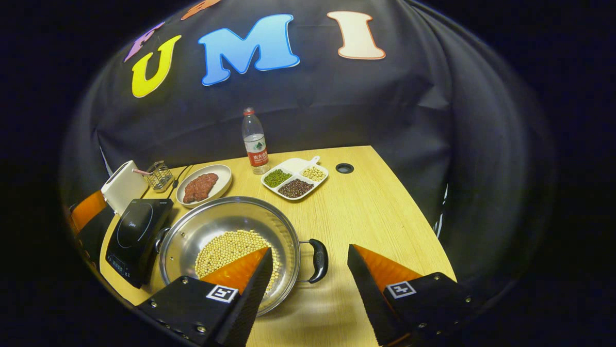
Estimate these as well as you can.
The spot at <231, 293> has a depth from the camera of 6 cm.
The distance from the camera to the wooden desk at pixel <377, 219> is 32 cm.
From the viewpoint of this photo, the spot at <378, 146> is 61 cm away.
